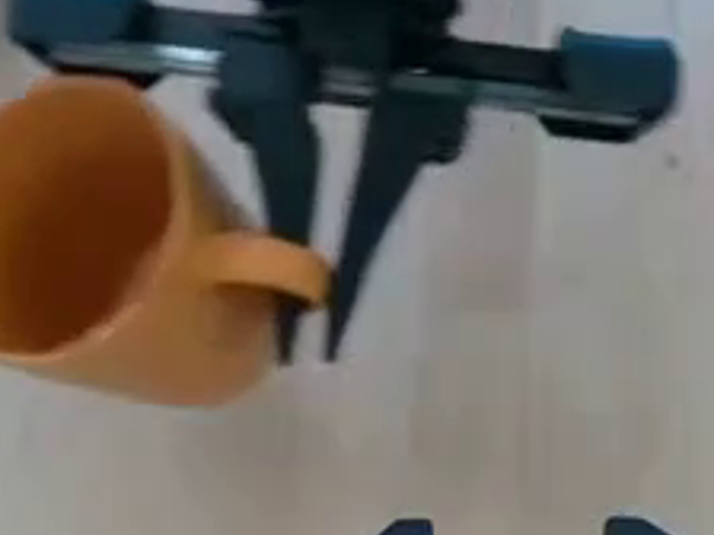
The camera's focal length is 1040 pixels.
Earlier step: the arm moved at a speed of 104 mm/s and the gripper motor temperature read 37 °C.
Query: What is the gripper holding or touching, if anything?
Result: It appears to be holding the orange mug by its handle.
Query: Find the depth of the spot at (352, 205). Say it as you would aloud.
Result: twelve inches
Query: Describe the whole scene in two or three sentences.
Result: A dark gripper with two narrow, tapered fingers reaches down from the top of the view, and an orange mug is on the left with its handle at the fingers. Behind them is a pale, whitish surface with faint markings. Two small dark shapes poke in at the bottom edge, and the picture is somewhat blurry.
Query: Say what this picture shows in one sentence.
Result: A dark two-fingered gripper is at the handle of an orange mug, over a pale surface.
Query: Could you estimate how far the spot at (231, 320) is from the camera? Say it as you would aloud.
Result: twelve inches
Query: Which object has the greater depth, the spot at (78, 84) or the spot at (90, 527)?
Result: the spot at (90, 527)
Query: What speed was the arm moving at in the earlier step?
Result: The arm was moving at 104 mm/s.
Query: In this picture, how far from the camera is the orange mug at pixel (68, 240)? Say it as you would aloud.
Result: thirteen inches
